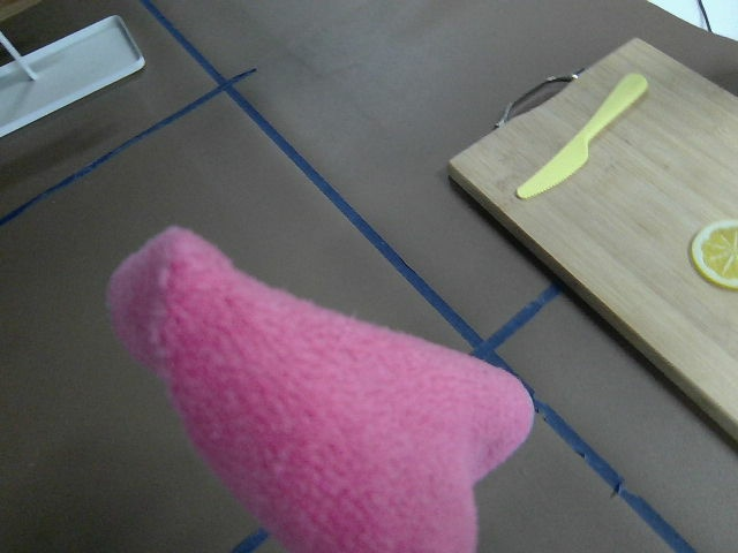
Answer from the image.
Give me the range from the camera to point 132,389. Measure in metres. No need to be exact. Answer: 0.42 m or so.
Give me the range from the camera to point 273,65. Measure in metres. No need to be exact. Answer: 0.59 m or so.
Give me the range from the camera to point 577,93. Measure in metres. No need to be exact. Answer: 0.49 m or so.
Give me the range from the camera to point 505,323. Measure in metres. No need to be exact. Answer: 0.41 m or so.
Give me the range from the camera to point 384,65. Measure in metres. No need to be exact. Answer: 0.57 m or so.
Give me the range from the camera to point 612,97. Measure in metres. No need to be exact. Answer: 0.48 m or so.
